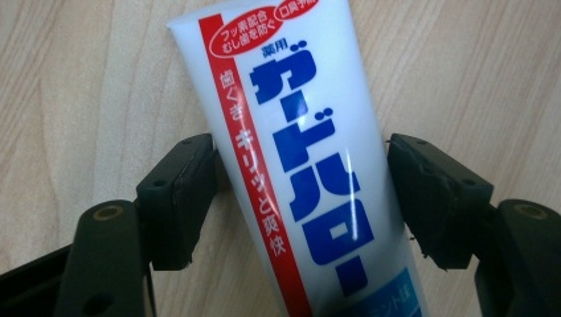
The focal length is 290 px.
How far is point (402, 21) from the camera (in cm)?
10.4
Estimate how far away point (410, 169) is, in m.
0.079
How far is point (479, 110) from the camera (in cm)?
10.5
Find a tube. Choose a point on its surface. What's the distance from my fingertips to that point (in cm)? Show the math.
Where the fingertips would meet: at (306, 163), depth ≈ 11.2 cm
Tube: at (311, 152), depth ≈ 8.1 cm
Forward = object depth − fingertip depth = 8.1 − 11.2 = -3.1 cm
Right of the fingertips ≈ -0.1 cm
Down from the fingertips ≈ -0.4 cm
Distance = √(forward² + right² + down²) = √((-3.1)² + (-0.1)² + (-0.4)²) = 3.1 cm
